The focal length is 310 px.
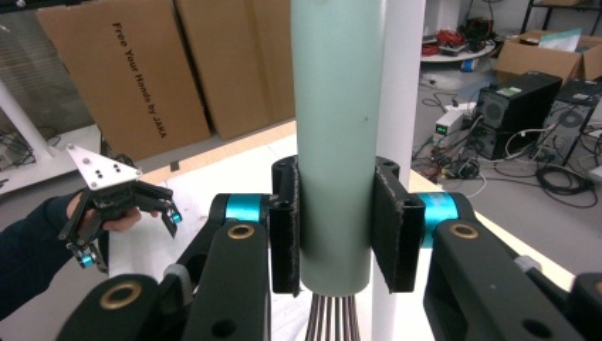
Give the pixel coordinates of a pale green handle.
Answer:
(334, 135)

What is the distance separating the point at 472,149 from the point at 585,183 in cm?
51.7

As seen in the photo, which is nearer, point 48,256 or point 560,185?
point 48,256

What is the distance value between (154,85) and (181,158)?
48.1 cm

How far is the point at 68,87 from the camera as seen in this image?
87.09 inches

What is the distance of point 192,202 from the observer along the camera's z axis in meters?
0.627

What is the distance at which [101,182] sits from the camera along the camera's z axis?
1.260 ft

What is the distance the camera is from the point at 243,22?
6.155 feet

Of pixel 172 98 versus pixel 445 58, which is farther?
pixel 445 58

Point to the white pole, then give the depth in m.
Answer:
(401, 85), 0.139 m

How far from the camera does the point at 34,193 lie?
1861 mm

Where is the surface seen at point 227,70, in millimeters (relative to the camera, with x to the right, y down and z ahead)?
(-467, -640, 1978)

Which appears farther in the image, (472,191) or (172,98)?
(172,98)

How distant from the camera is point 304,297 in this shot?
0.427m

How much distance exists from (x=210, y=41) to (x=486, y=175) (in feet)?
5.711

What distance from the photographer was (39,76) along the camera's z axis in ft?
6.878

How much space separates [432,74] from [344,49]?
9.681 ft

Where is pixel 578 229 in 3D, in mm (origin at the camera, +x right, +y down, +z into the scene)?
(1187, 254, 1310)

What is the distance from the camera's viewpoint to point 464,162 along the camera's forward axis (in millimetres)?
1671
